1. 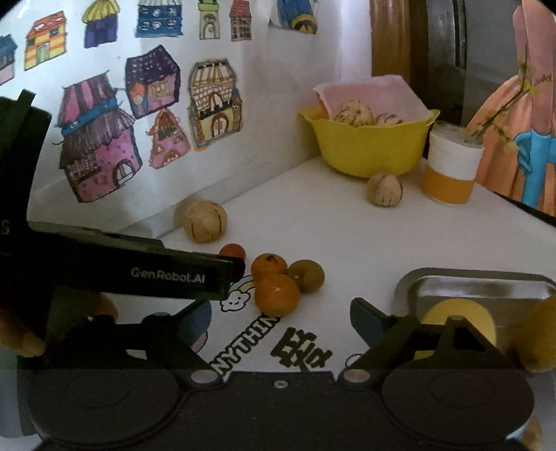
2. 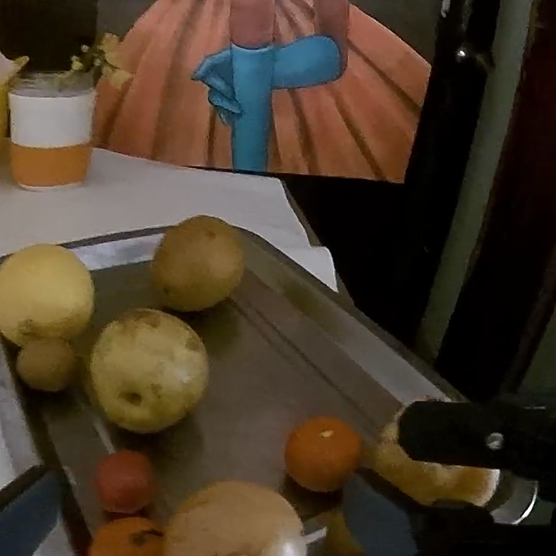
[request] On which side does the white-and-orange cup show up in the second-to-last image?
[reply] Right
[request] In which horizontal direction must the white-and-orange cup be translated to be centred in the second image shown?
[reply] Right
